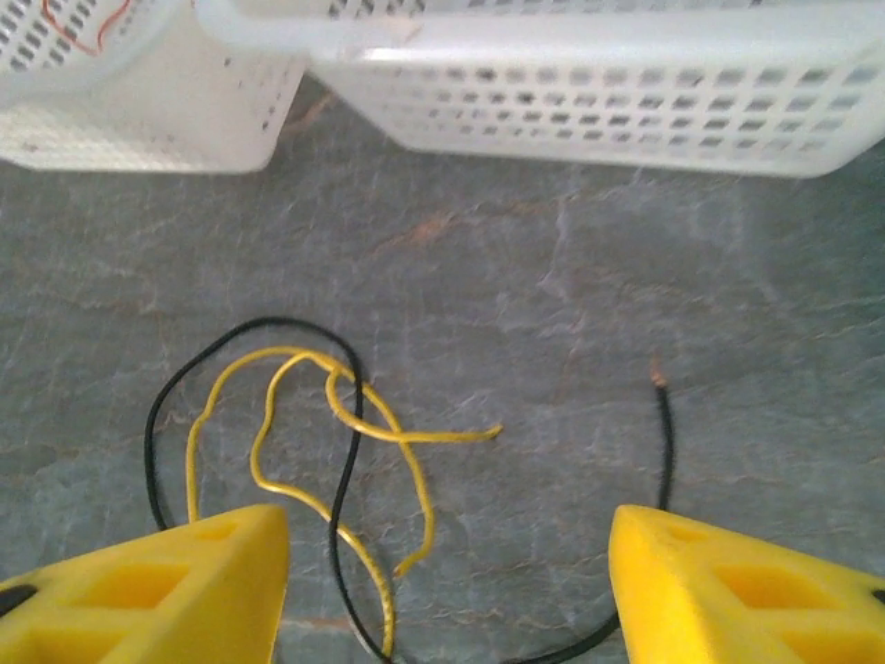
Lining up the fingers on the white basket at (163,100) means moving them 4.4 inches to the left and 2.4 inches up.
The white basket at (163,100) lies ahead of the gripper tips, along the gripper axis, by 6.3 inches.
